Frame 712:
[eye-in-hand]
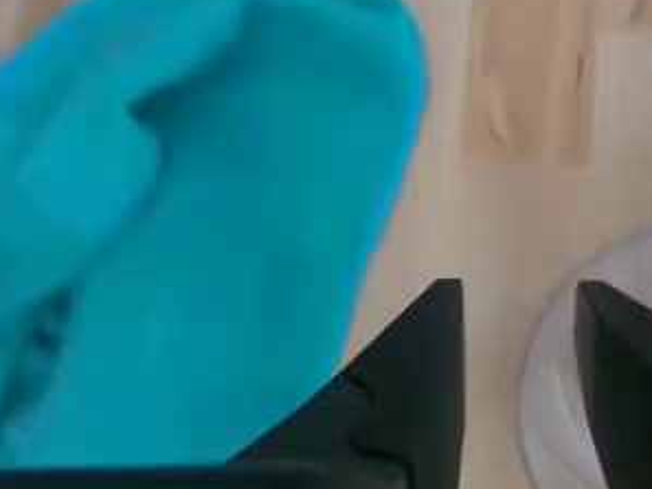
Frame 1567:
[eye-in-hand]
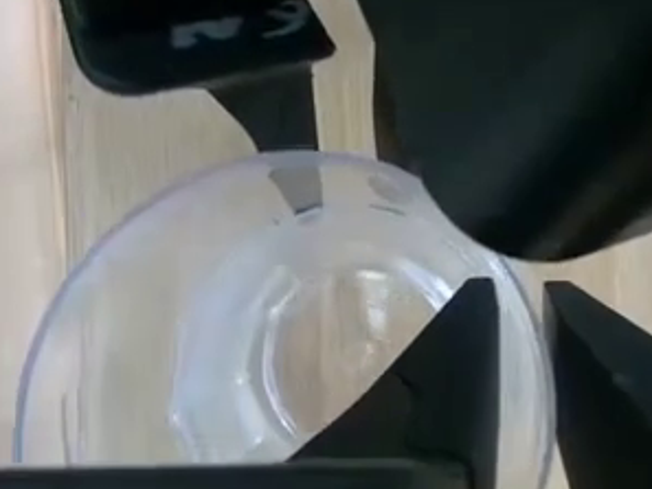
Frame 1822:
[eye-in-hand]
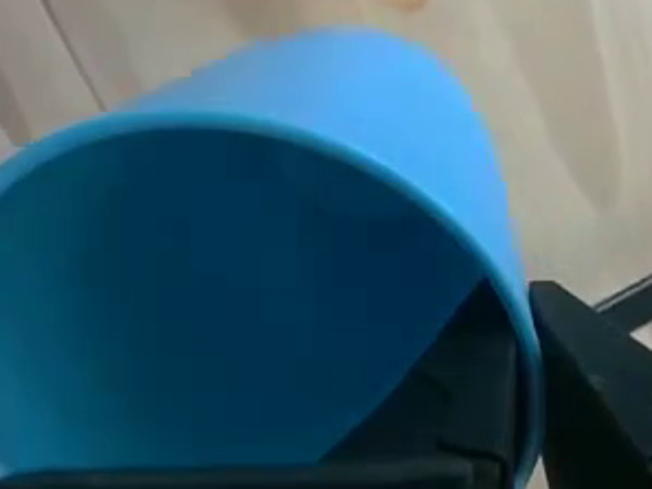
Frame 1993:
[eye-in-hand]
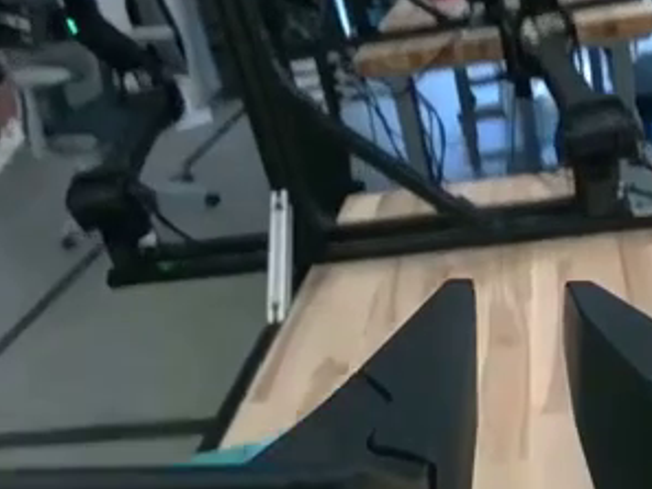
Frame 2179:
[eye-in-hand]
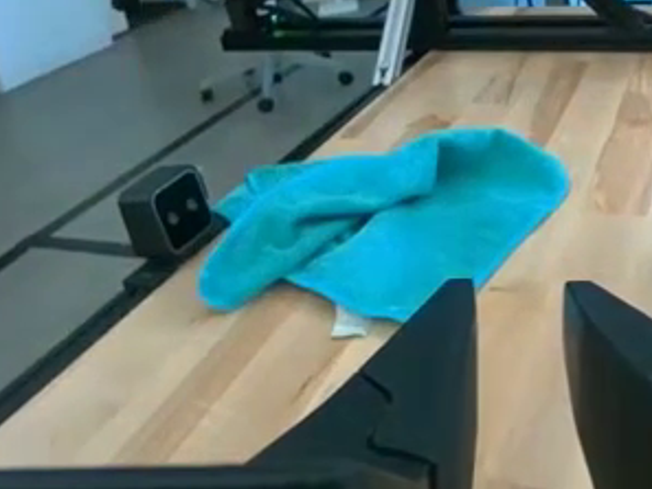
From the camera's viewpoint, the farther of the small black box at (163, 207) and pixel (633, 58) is pixel (633, 58).
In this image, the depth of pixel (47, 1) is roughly 406.0 cm.
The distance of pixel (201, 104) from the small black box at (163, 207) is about 309.6 cm.
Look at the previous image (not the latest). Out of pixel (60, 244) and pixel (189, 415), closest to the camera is pixel (189, 415).
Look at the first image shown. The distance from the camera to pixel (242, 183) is 24.8 cm.
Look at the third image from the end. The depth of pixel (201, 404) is 13.3 cm.
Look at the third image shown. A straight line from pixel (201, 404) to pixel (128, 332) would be 1.7 cm long.
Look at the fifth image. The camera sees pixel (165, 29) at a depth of 477.5 cm.
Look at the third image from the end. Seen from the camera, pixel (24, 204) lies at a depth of 10.4 cm.
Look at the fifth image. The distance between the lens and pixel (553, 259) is 40.2 cm.
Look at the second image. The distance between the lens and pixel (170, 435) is 17.9 cm.
